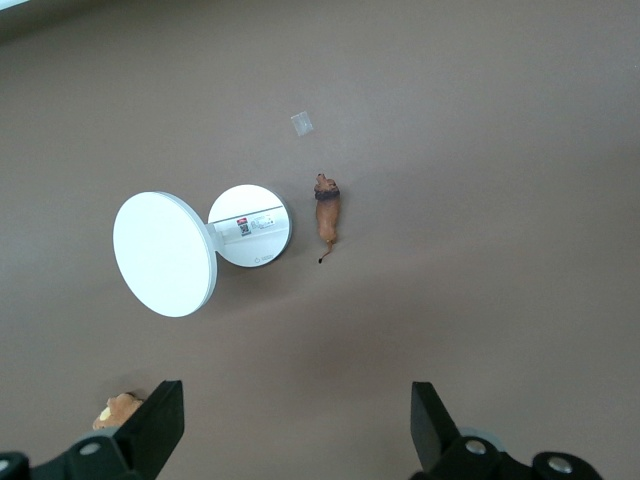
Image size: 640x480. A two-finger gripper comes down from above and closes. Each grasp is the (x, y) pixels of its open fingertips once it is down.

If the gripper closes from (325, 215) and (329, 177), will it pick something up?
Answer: No

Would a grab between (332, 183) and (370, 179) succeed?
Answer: No

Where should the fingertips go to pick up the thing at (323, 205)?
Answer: [[308, 208], [347, 205]]

